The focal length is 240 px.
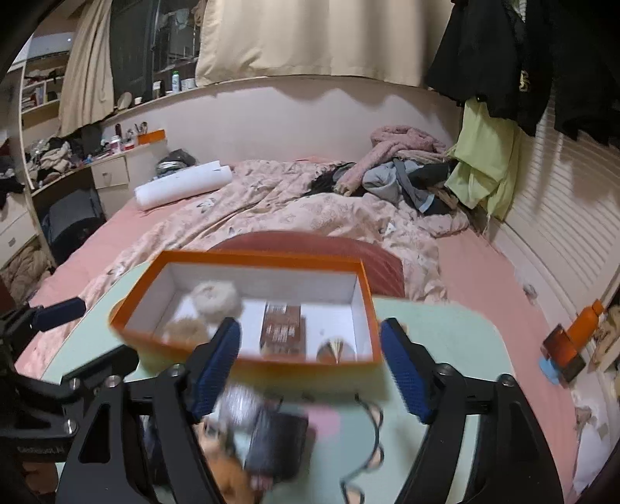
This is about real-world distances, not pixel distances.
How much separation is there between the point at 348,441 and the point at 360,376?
6.3cm

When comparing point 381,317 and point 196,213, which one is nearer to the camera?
point 381,317

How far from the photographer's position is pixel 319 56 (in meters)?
0.890

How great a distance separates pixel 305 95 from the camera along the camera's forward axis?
107.1 centimetres

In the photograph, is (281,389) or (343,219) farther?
(343,219)

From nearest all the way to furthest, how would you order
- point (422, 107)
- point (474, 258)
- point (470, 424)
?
point (470, 424)
point (474, 258)
point (422, 107)

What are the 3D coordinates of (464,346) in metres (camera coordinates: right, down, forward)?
(0.191, 0.107, 0.234)

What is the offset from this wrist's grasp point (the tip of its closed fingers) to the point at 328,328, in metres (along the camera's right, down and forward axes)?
(0.021, 0.041, 0.131)

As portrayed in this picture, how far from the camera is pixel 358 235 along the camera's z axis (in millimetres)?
574

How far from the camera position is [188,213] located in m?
0.725

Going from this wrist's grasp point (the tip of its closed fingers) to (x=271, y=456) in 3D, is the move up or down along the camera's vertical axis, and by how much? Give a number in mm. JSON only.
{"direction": "down", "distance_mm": 101}

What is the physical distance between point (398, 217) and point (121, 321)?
0.763m

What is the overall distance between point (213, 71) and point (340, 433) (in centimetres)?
162.5

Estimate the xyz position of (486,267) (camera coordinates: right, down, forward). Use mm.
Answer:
(608, 25, 650)

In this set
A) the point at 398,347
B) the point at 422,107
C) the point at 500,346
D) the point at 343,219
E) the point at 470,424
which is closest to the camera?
the point at 398,347

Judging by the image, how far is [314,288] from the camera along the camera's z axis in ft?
0.913

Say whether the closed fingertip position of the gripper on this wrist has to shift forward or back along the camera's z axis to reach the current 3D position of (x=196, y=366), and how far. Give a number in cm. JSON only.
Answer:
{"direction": "back", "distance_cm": 5.7}

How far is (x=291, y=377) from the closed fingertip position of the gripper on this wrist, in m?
0.070

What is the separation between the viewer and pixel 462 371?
0.675 ft

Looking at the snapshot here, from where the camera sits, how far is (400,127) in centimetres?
103.2

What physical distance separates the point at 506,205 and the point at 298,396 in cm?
99.7

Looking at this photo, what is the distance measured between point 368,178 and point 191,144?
1.154 m

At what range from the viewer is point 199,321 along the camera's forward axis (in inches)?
8.79

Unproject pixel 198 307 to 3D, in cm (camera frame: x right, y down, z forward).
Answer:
(-12.4, 5.4, 24.6)

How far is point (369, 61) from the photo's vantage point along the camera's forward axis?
2.809 feet

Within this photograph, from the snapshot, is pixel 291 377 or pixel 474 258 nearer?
pixel 291 377

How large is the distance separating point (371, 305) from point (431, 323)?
129 millimetres
